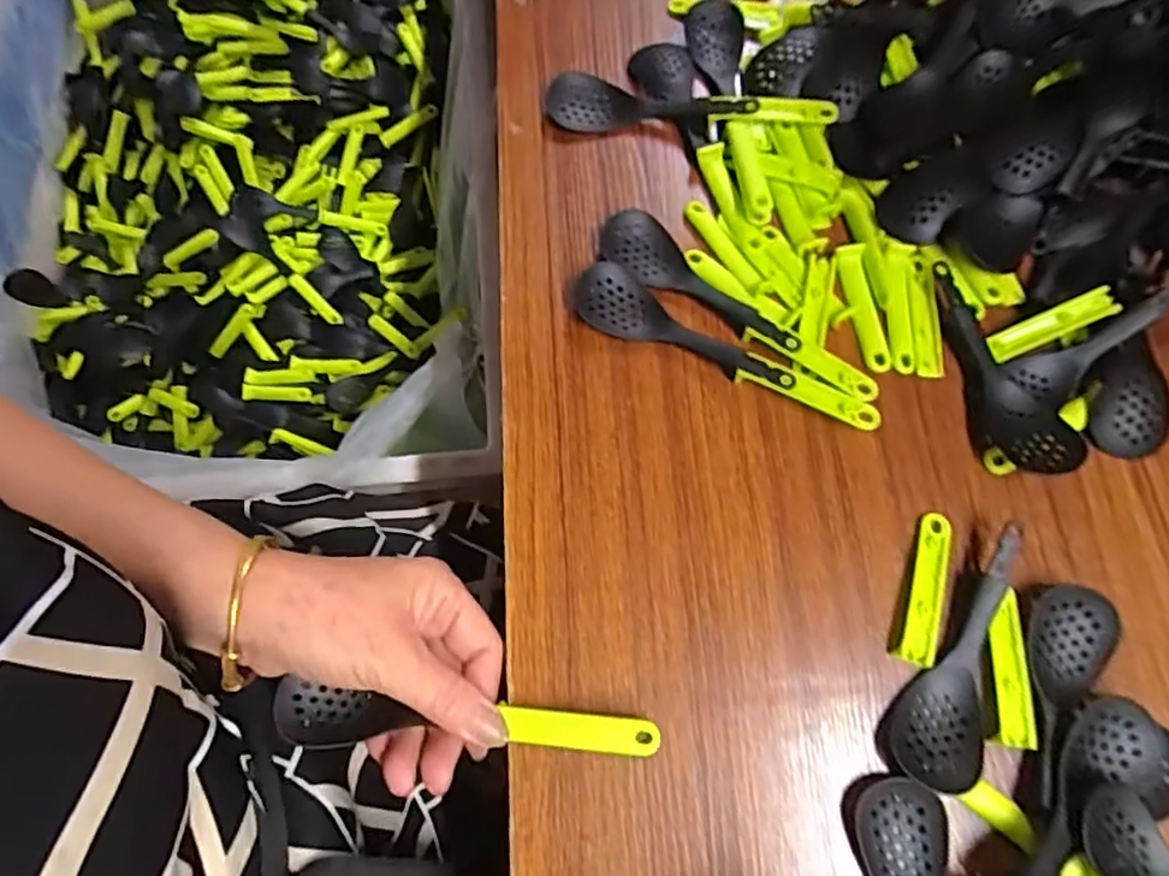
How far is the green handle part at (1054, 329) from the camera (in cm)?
37.5
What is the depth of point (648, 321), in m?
0.374
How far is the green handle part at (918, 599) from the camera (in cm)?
33.9
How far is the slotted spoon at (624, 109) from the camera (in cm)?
43.5
